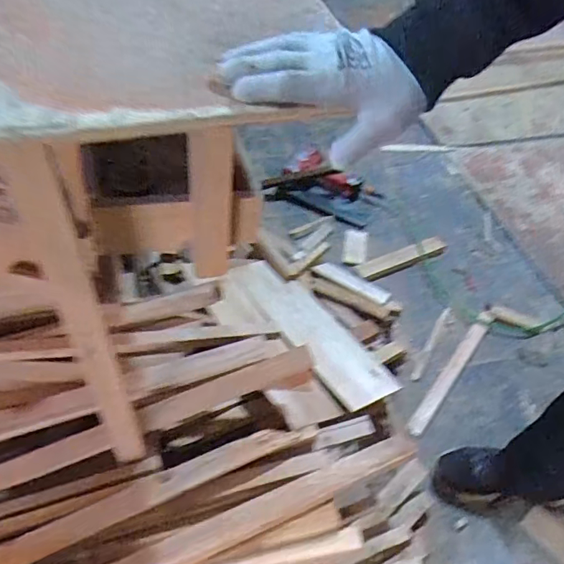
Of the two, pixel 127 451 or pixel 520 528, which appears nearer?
pixel 127 451

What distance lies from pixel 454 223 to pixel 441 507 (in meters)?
0.835

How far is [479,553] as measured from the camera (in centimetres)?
93.5

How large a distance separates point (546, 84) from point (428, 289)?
1.352 meters

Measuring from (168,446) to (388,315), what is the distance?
2.043 feet

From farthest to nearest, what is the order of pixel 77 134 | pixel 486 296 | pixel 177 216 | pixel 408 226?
1. pixel 408 226
2. pixel 486 296
3. pixel 177 216
4. pixel 77 134

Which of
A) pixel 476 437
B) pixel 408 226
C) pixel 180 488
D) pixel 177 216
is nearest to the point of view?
pixel 177 216

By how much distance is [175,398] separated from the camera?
0.830 m

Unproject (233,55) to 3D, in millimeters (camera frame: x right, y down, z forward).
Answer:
(-38, -177, 386)

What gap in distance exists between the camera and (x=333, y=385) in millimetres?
1004

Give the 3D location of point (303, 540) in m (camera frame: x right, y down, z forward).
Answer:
(0.032, 0.388, 0.744)

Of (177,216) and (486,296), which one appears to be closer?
(177,216)

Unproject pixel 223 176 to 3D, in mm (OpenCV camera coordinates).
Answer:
(-63, -112, 527)

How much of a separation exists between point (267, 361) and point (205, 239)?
0.318 metres

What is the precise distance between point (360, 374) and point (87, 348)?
0.539 m

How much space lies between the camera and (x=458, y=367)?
1.182 metres

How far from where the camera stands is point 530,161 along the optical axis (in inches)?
67.79

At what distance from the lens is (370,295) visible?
129.5 centimetres

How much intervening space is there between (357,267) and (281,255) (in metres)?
0.218

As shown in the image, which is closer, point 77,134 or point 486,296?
point 77,134

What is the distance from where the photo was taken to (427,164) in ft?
5.352

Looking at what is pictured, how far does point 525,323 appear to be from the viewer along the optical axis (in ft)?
4.181

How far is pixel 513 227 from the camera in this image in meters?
1.507
